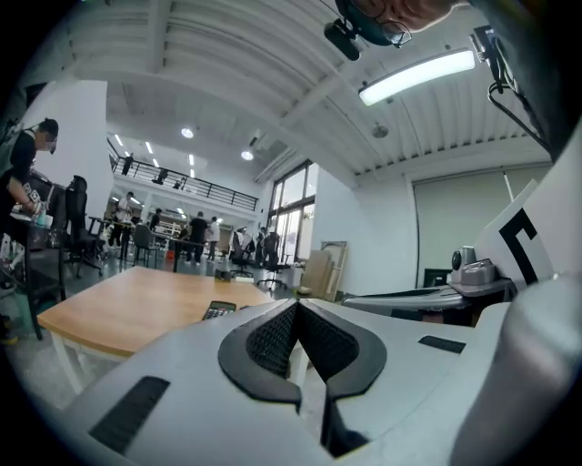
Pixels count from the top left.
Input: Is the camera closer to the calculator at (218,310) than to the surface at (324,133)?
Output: yes
